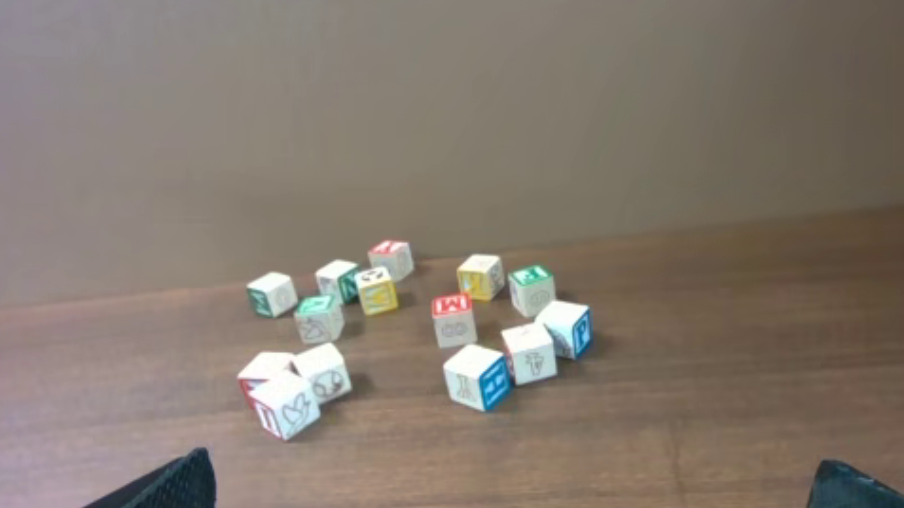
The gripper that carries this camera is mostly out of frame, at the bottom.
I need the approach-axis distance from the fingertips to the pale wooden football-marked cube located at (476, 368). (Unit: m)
0.266 m from the fingertips.
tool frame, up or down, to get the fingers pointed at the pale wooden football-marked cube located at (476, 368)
The gripper should go down.
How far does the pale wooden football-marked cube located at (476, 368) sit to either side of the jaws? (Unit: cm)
Roughly 2.5 cm left.
